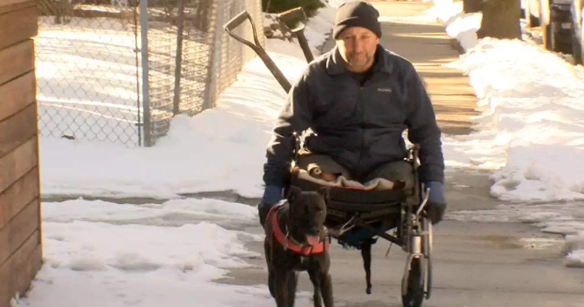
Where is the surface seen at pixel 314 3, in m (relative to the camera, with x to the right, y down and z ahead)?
(0.45, -2.99, 38.19)

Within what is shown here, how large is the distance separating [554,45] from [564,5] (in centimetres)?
248

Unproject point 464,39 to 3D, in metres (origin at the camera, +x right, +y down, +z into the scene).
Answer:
(3.82, -2.52, 42.34)

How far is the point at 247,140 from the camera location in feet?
60.1

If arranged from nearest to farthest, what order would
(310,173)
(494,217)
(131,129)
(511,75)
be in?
1. (310,173)
2. (494,217)
3. (131,129)
4. (511,75)

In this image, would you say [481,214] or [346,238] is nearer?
[346,238]

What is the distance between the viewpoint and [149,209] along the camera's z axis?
13672 millimetres

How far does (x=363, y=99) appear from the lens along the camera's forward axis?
918cm

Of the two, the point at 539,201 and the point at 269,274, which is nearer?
the point at 269,274

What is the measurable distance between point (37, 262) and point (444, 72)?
74.1 feet

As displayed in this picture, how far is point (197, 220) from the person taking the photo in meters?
13.2

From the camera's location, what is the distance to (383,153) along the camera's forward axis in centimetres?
927

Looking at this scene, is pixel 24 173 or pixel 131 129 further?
pixel 131 129

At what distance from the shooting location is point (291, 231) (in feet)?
25.9

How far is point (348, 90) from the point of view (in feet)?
30.0

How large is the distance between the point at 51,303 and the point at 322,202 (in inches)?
81.7

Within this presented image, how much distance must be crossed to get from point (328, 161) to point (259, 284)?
1554mm

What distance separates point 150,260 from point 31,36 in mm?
1732

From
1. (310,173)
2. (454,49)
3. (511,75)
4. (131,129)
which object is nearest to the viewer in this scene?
(310,173)

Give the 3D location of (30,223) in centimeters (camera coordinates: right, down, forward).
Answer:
(-134, 36, 980)

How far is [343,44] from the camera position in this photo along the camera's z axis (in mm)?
9102

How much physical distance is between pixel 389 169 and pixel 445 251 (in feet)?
10.3

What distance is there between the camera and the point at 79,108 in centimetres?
2111
